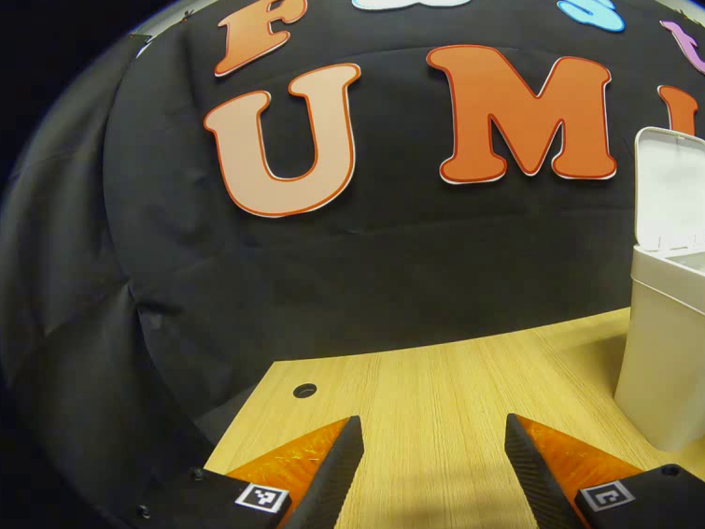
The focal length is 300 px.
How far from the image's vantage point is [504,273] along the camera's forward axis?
1.970ft

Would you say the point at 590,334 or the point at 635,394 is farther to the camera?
the point at 590,334

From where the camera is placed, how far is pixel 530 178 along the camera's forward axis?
1.670ft

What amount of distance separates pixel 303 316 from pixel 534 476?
694mm

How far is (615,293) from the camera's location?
1.838ft

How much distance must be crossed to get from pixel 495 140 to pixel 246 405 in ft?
2.837

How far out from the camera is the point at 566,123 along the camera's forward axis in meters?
0.444

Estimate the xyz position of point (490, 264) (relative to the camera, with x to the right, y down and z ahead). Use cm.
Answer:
(29.6, -0.5, 59.7)

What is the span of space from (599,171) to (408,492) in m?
0.795

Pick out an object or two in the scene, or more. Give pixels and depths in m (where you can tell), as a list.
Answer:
- white desktop bin (692, 352)
- wooden table (435, 391): 0.538 m

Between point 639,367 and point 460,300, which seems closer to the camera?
point 639,367

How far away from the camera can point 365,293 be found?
679mm

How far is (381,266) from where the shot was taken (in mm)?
645

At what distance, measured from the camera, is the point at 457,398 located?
0.497 metres

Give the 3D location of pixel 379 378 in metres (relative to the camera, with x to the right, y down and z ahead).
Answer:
(0.052, 0.292, 0.632)

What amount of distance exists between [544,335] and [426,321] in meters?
0.310

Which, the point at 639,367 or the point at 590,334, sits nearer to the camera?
the point at 639,367

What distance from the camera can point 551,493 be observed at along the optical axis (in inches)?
2.07
